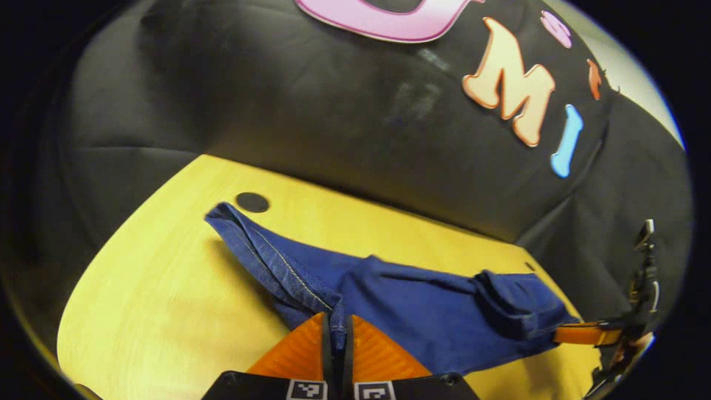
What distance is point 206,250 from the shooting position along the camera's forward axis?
207 mm

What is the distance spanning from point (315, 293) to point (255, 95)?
0.344 m

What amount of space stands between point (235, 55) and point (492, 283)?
552mm

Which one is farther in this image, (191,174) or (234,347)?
(191,174)

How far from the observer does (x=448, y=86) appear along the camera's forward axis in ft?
1.217

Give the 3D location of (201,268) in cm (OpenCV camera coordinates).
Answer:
(-15.0, 7.3, 18.5)

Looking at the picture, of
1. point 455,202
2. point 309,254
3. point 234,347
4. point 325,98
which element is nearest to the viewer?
point 234,347

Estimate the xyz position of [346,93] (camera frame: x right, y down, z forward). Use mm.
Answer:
(-12, -199, 350)

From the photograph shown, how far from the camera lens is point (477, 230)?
0.559 meters

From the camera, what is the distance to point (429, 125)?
402 mm

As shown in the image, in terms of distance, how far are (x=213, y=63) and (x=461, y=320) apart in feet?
1.858

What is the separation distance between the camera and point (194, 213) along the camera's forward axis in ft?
0.798

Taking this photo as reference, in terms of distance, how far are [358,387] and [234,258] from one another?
20.5 cm

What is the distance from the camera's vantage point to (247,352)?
132mm

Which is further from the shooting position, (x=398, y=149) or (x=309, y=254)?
(x=398, y=149)

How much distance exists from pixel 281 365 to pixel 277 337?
106 mm

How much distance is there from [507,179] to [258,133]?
1.842 feet

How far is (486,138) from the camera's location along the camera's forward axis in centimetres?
43.5

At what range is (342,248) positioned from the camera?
31.2 cm

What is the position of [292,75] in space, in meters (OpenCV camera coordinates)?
(-0.095, -0.227, 0.317)

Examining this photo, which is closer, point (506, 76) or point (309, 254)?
point (309, 254)

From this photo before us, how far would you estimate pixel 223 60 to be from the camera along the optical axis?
27.2cm

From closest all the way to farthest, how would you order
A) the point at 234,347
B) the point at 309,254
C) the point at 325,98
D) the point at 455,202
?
the point at 234,347, the point at 309,254, the point at 325,98, the point at 455,202
